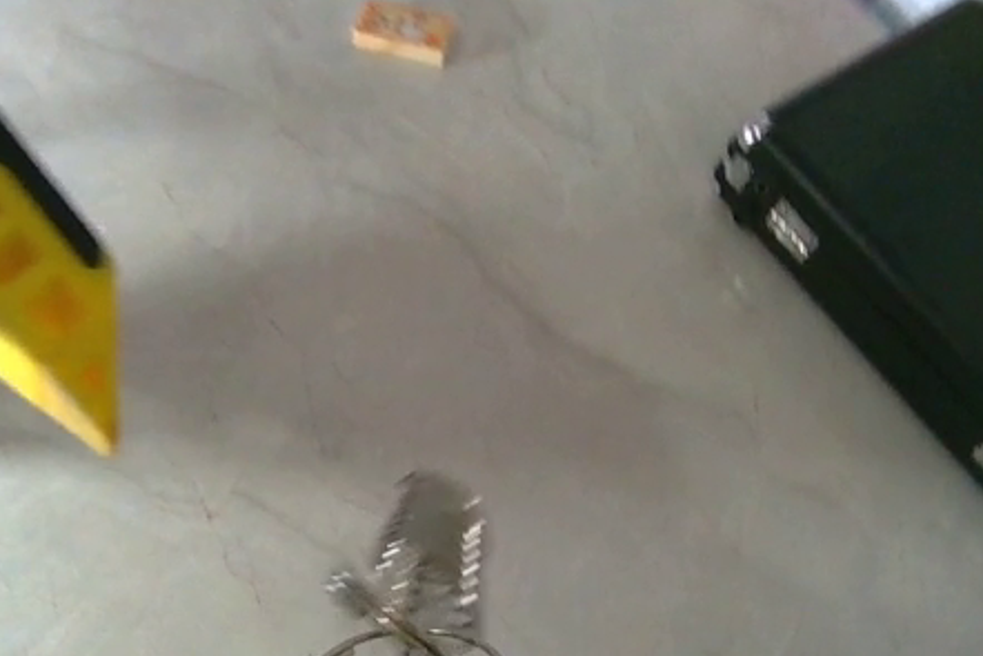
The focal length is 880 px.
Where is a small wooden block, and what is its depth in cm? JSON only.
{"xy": [394, 30], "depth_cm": 56.0}
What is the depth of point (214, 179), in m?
0.525
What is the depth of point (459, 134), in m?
0.550
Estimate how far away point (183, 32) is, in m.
0.564
